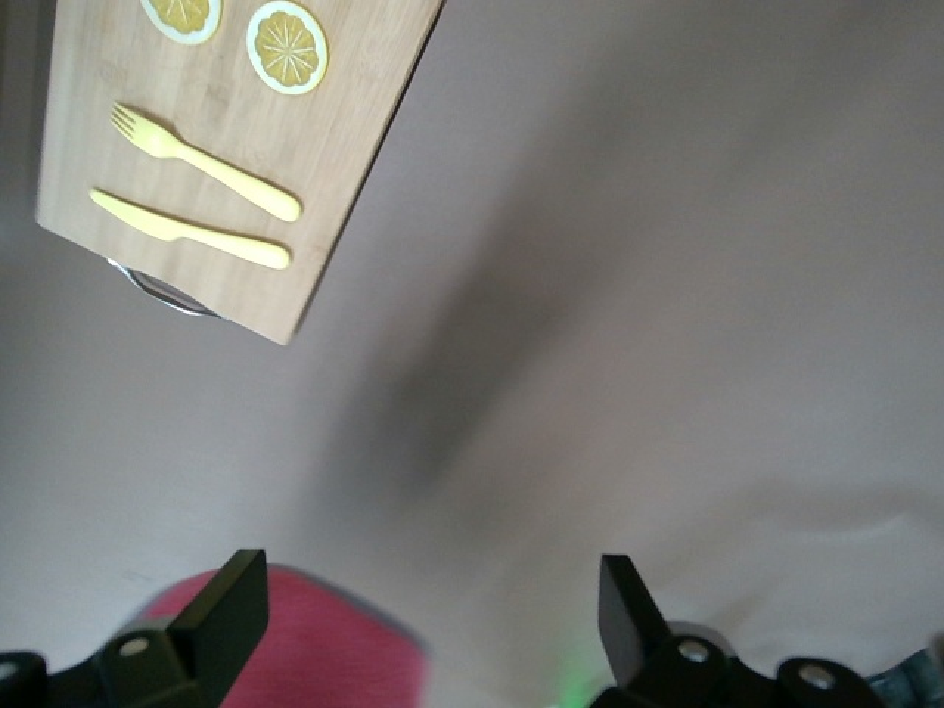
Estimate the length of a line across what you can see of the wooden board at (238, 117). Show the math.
Physical span ≈ 24.6 cm
Opposite edges: (54, 36), (365, 173)
Span in the image = √((365 - 54)² + (173 - 36)²) = 340 px
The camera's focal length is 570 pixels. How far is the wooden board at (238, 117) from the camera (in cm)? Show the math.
Distance = focal length · physical span / span in the image = 570 · 24.6 / 340 = 41.2 cm
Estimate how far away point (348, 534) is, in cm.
69.9
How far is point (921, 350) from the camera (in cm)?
49.9
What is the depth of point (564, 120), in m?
0.43
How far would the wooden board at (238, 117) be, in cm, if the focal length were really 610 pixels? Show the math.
Distance = focal length · physical span / span in the image = 610 · 24.6 / 340 = 44.1 cm
